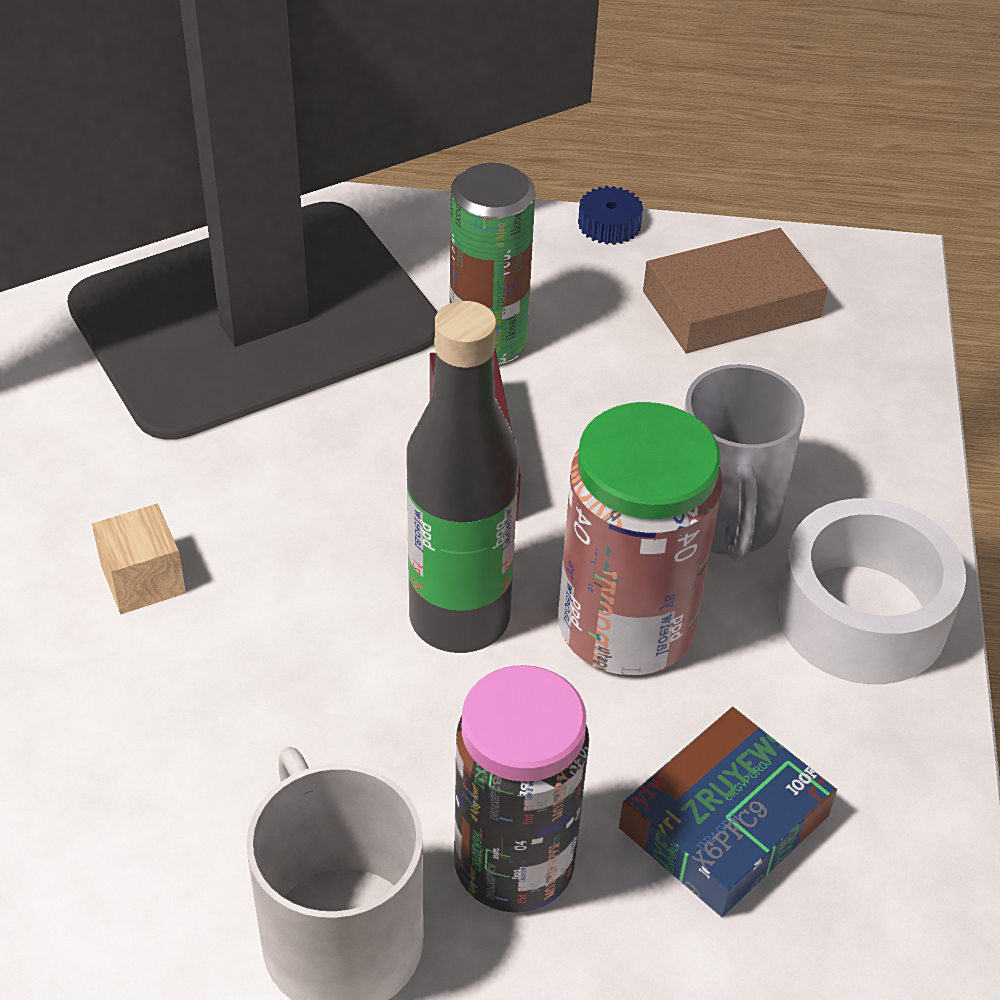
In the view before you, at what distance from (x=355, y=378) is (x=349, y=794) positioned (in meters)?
0.379

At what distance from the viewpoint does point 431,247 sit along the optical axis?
124.3 centimetres

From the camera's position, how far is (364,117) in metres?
1.111

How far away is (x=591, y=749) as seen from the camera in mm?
958

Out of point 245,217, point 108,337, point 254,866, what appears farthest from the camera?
point 108,337

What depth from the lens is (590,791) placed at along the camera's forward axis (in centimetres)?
94.0

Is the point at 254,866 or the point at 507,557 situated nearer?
the point at 254,866

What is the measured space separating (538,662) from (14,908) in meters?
0.316

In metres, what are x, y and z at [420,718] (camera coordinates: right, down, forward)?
(-0.045, 0.123, 0.969)

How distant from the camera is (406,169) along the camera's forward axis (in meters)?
2.536

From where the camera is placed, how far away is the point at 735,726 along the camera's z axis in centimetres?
93.7

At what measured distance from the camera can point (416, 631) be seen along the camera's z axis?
1007 mm

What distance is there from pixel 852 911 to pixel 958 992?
2.56 inches

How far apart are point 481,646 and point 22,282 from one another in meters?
0.362

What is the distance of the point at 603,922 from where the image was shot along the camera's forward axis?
88.8 cm

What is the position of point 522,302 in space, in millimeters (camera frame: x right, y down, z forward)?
(15, -129, 1129)

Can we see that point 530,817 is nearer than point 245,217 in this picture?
Yes
